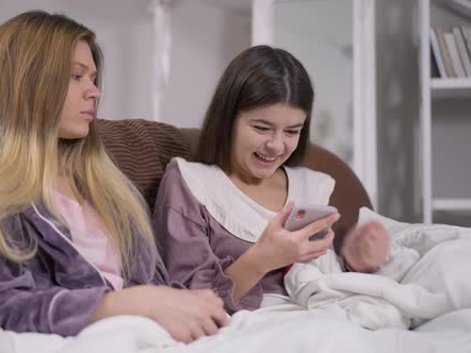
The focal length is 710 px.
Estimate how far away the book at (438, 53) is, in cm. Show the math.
Edges: (430, 29), (443, 77)
Physical span ≈ 20.5 cm
Span in the image = √((443 − 430)² + (77 − 29)²) = 50 px
Distance from the camera = focal length × physical span / span in the image = 710 × 20.5 / 50 = 291.1 cm
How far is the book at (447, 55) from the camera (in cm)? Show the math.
Edges: (438, 28), (452, 77)
Physical span ≈ 20.9 cm
Span in the image = √((452 − 438)² + (77 − 28)²) = 51 px
Distance from the camera = focal length × physical span / span in the image = 710 × 20.9 / 51 = 291.0 cm
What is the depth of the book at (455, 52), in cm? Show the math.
Edges: (447, 32), (461, 77)
Physical span ≈ 19.1 cm
Span in the image = √((461 − 447)² + (77 − 32)²) = 47 px
Distance from the camera = focal length × physical span / span in the image = 710 × 19.1 / 47 = 288.5 cm
